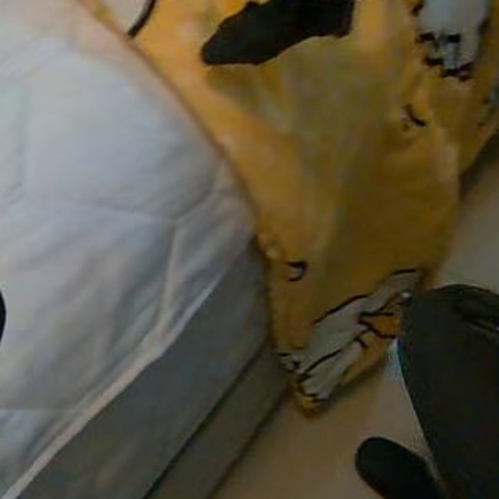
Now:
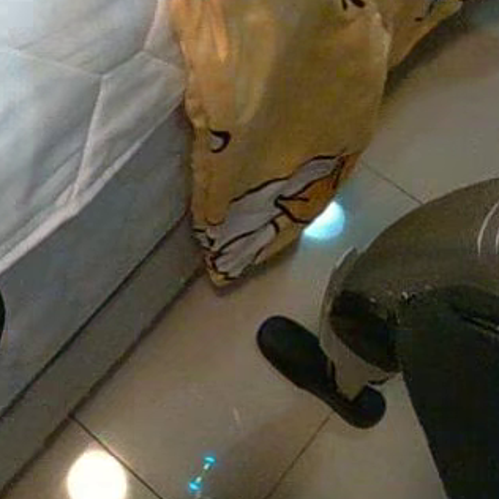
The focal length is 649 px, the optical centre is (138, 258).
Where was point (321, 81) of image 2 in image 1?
[390, 199]
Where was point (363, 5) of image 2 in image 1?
[425, 124]
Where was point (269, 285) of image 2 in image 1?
[360, 404]
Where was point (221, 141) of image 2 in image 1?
[299, 270]
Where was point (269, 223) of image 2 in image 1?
[354, 341]
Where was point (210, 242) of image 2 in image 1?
[295, 365]
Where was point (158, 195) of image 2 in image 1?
[238, 325]
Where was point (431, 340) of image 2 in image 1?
on the gripper
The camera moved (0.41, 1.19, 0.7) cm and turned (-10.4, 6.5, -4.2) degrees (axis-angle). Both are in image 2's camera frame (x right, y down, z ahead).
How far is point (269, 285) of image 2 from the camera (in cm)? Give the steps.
Same point in image 1: (360, 404)
Lens distortion: small
Corrected for the turn = (360, 404) rotated by (10.4, -6.5, 4.2) degrees = (270, 294)
Disparity in y = 294 − 285 = 9 px, too small to triangulate
Estimated depth ≈ 86.6 cm
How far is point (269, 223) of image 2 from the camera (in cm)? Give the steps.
Same point in image 1: (354, 341)
Lens distortion: small
Corrected for the turn = (354, 341) rotated by (10.4, -6.5, 4.2) degrees = (271, 234)
Disparity in y = 234 − 223 = 11 px
Pixels from centre = 234 − 258 = -24 px
Depth = (focal length × move down − pixels from centre × move ahead) ÷ disparity = (649 × 1.19 − (-24) × 0.7) ÷ 11 = (772.31 − (-16.8)) ÷ 11 = 789.11 ÷ 11 = 71.7 cm
